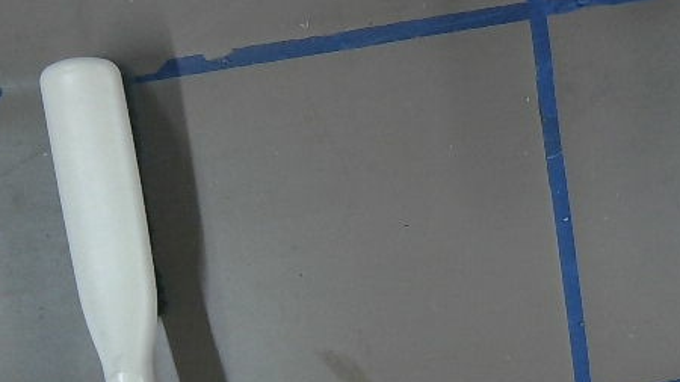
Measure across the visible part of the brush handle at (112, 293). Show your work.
Actual size ≈ 3.7 cm
Edges: (81, 299), (154, 287)
Size in pixels = √((154 - 81)² + (299 - 287)²) = 74 px
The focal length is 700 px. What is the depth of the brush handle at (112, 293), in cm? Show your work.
Depth = focal length × actual size / size in pixels = 700 × 3.7 / 74 = 35.0 cm
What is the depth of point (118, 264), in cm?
35.1
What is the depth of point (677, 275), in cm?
42.7
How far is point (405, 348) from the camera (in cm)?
42.1
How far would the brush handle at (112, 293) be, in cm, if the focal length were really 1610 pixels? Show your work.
Depth = focal length × actual size / size in pixels = 1610 × 3.7 / 74 = 80.5 cm
